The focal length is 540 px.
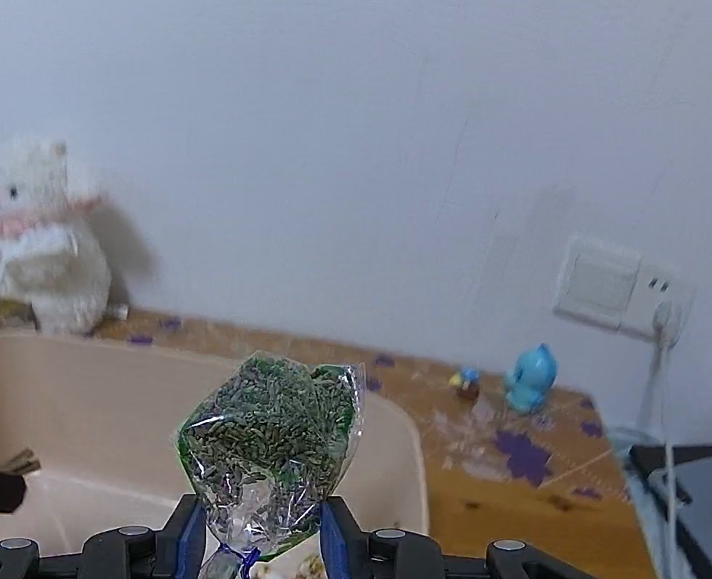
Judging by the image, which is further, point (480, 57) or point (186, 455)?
point (480, 57)

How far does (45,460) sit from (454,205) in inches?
17.80

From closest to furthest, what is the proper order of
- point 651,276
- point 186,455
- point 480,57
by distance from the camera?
point 186,455
point 480,57
point 651,276

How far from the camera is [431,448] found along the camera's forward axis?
0.458 metres

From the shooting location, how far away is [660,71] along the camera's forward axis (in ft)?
1.578

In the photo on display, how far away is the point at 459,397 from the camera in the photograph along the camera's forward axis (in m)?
0.547

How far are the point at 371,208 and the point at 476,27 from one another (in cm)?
22.5

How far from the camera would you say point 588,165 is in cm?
52.9

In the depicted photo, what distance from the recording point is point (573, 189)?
54.0 cm

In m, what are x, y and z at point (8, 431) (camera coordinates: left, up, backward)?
(0.247, -0.094, -0.319)

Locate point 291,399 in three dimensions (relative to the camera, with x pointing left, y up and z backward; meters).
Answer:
(0.018, -0.030, -0.146)

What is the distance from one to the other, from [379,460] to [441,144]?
1.163 feet

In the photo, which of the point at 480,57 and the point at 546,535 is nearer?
the point at 546,535

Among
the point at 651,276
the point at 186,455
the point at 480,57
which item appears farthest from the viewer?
the point at 651,276

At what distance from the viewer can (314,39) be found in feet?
1.681

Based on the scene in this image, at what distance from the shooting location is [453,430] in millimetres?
489

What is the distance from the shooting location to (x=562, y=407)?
563 mm

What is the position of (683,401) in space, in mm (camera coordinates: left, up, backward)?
(-434, -121, -605)

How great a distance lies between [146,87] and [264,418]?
51.8 centimetres

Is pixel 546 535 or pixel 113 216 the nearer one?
pixel 546 535

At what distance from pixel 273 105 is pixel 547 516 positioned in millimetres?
464

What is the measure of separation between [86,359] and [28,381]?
54 millimetres

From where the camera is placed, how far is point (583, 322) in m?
0.587
